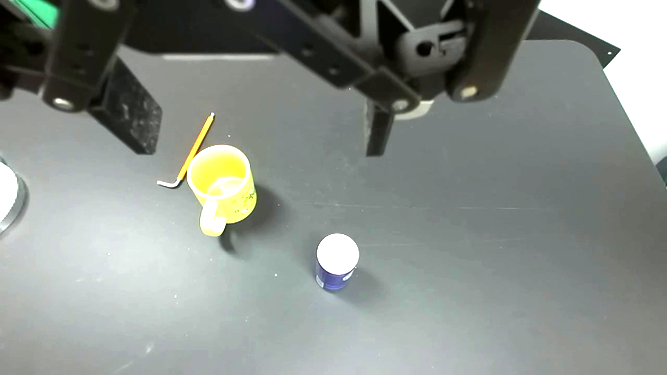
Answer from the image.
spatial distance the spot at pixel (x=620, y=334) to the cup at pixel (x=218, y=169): 65 centimetres.
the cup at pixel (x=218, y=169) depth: 59 centimetres.
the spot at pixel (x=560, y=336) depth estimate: 56 centimetres.
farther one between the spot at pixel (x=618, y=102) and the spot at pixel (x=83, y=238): The spot at pixel (x=618, y=102).
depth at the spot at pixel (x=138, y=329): 53 centimetres.
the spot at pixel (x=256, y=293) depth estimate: 56 centimetres.
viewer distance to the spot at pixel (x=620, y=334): 56 centimetres.
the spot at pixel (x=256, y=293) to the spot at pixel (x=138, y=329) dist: 17 centimetres.
